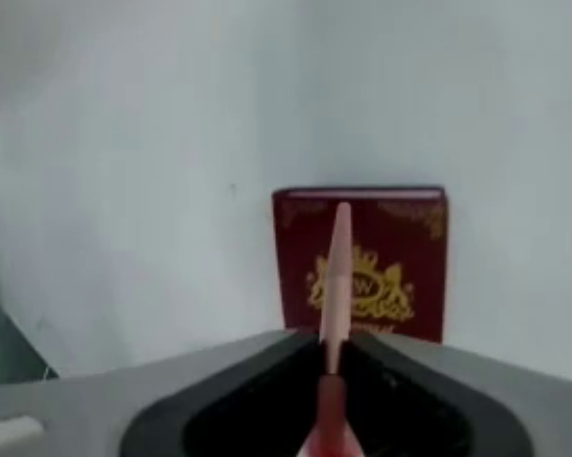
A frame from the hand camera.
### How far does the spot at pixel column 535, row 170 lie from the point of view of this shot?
21 cm

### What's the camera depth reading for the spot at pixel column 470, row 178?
25 cm

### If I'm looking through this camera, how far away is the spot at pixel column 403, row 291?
25 cm

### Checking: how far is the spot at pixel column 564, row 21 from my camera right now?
16 cm

